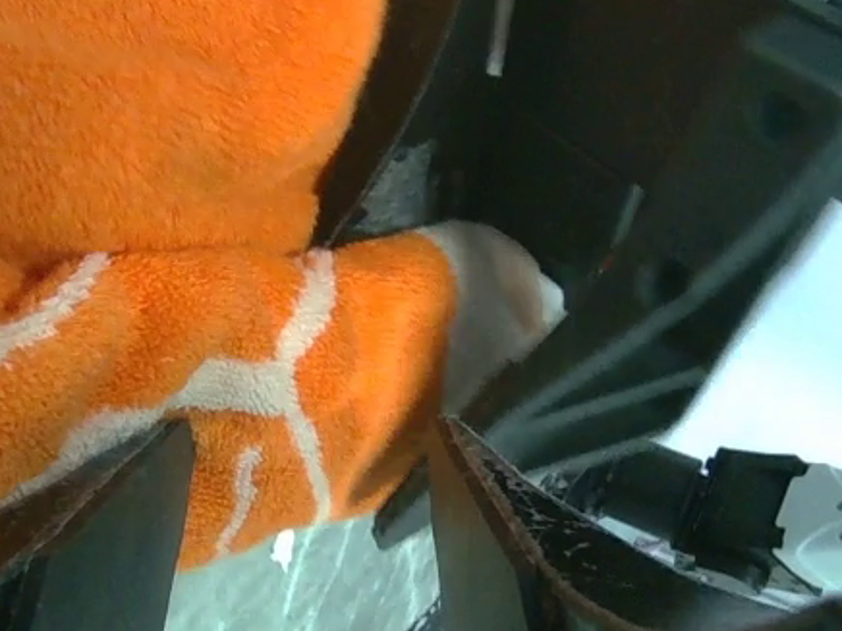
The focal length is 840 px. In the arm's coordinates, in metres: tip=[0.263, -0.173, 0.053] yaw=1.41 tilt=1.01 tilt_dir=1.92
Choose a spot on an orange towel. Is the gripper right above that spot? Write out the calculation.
Orange towel: pixel (101, 114)
Where the gripper would land: (273, 418)
Error right in the image ≈ -0.014 m
Error up in the image ≈ 0.054 m
Image right, in the arm's axes = (cos(yaw), sin(yaw)) = (cos(1.41), sin(1.41)) = (0.160, 0.987)
Image up, in the arm's axes = (-sin(yaw), cos(yaw)) = (-0.987, 0.160)
Move = error right × image right + error up × image up = -0.014 × (0.160, 0.987) + 0.054 × (-0.987, 0.160) = (-0.056, -0.005) m
Goal = tip + move = (0.263, -0.173) + (-0.056, -0.005) = (0.207, -0.178) m
Distance to move = √((-0.056)² + (-0.005)²) = 0.056 m
Lined up (within 0.02 m)? 0.056 ≥ 0.02, so no
